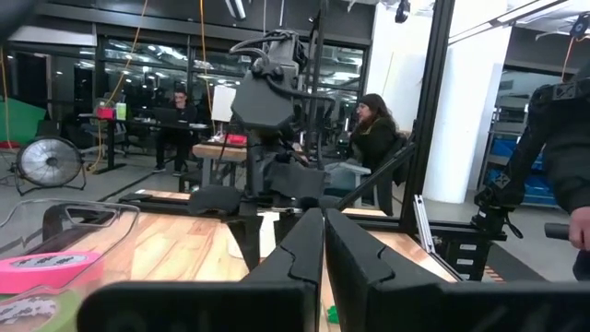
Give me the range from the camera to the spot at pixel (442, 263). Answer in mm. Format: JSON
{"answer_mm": 631}
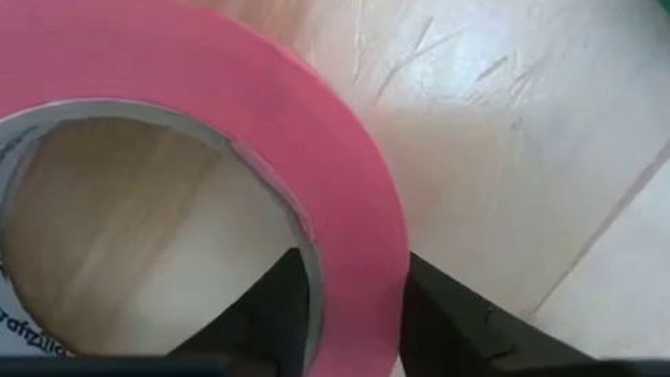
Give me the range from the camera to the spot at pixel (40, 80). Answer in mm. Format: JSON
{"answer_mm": 71}
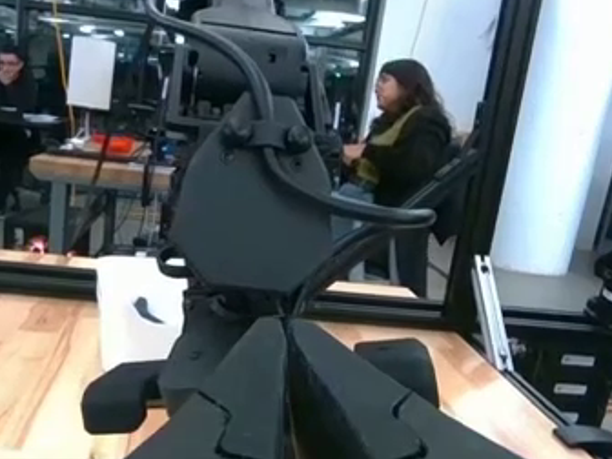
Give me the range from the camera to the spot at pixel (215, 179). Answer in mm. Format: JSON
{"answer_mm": 224}
